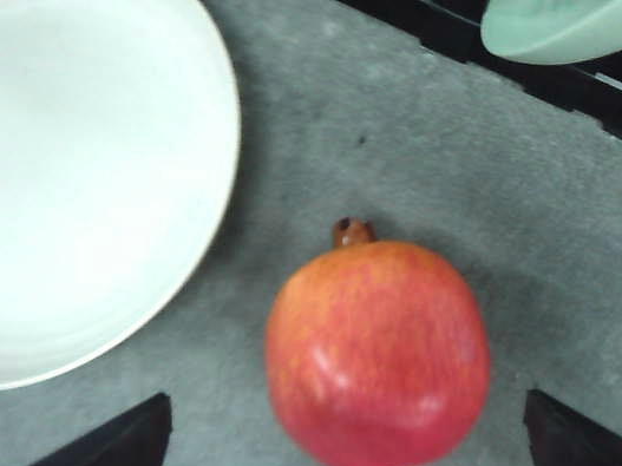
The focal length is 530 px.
What's the pomegranate's width (m)?
Answer:
0.073 m
If I'm looking through this camera, how far away is the pomegranate (m)?
Answer:
0.151 m
